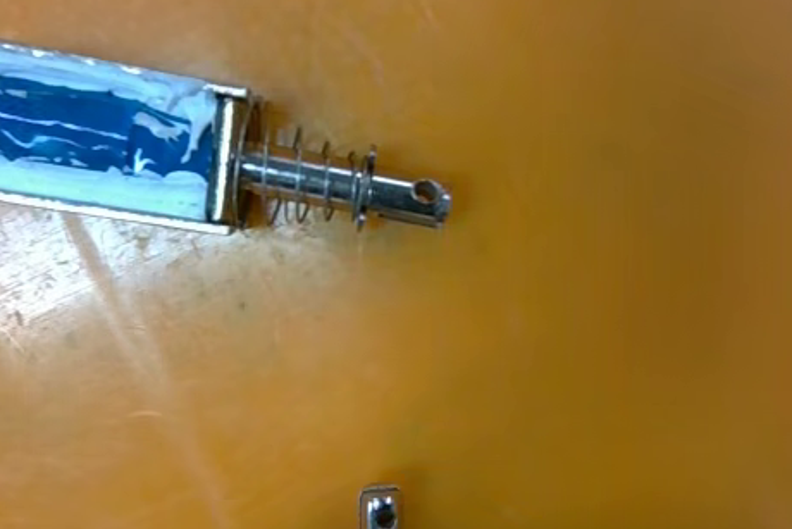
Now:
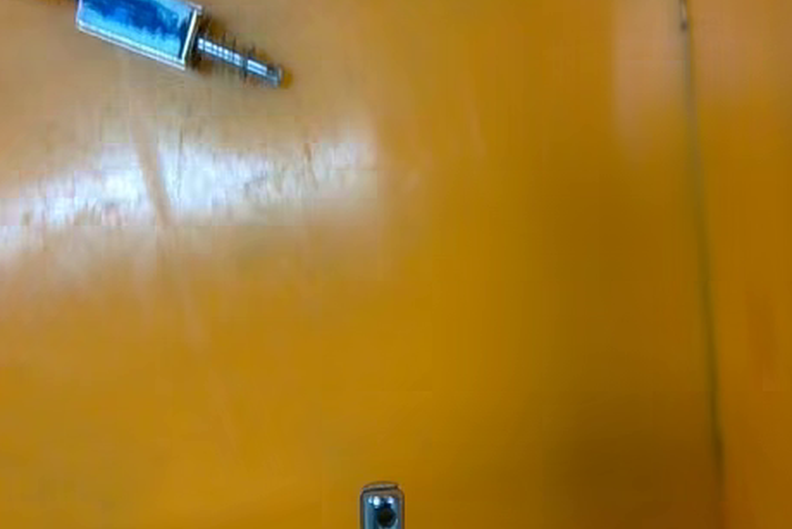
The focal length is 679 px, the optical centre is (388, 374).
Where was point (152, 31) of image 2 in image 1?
[132, 171]
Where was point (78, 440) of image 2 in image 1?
out of view
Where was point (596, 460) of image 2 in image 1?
out of view
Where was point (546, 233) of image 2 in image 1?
out of view
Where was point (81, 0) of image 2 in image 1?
out of view
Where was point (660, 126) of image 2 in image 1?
out of view
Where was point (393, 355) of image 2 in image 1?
out of view
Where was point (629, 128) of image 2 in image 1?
out of view
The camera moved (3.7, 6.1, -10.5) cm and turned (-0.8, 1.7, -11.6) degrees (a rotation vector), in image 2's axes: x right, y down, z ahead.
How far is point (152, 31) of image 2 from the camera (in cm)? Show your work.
Match in image 1: (132, 171)
Lens distortion: small
With the camera's turn undone = (132, 171) rotated by (0.8, -1.7, 11.6) degrees = (156, 108)
Shift in y = 108 - 31 = 77 px
Pixels from centre = 108 - 374 = -266 px
Depth = (focal length * move down - pixels from centre * move ahead) / shift = (679 * 6.1 - (-266) * (-10.5)) / 77 = (4141.9 - 2793) / 77 = 1348.9 / 77 = 17.5 cm
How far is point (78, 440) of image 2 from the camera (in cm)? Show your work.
Match in image 1: out of view, so can't triangulate
Depth ≈ 21.9 cm
